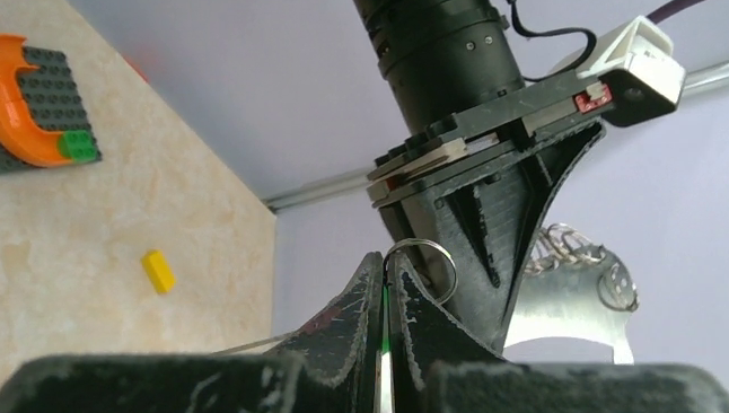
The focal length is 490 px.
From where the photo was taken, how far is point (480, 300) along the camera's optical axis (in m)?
0.193

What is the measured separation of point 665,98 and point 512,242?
99 mm

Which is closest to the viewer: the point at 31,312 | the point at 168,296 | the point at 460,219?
the point at 460,219

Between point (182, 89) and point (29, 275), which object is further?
point (182, 89)

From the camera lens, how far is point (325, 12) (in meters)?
0.696

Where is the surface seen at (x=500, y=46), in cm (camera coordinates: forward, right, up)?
(19.8, 5.7, 6.6)

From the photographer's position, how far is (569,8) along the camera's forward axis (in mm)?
710

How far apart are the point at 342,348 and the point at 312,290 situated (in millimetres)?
853

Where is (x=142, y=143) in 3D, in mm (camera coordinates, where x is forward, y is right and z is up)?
(667, -293, 84)

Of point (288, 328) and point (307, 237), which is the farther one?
point (307, 237)

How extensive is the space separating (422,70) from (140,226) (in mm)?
526

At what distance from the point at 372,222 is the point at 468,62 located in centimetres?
76.4

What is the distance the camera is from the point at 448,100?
0.196 meters

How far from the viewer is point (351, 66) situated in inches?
30.73

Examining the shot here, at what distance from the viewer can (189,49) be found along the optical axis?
2.407 ft

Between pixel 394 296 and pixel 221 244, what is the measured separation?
0.716 metres

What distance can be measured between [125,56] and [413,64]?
0.668m

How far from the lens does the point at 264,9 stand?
27.12 inches

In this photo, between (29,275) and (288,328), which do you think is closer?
(29,275)

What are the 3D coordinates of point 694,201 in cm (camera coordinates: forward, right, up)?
(75.2, 53.7, 0.8)

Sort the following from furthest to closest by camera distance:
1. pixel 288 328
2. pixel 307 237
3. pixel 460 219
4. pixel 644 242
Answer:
pixel 307 237 → pixel 288 328 → pixel 644 242 → pixel 460 219

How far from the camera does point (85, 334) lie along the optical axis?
50.8 centimetres

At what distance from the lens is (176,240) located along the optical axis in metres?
0.683
